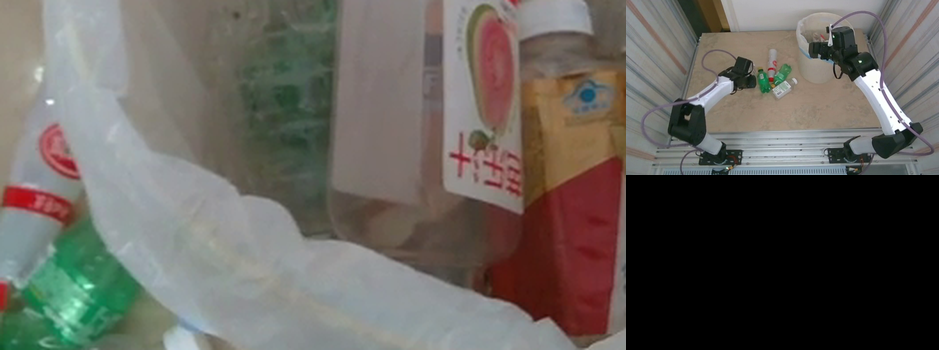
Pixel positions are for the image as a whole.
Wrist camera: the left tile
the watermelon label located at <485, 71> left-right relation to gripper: right
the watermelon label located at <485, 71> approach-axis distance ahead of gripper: 13.6 centimeters
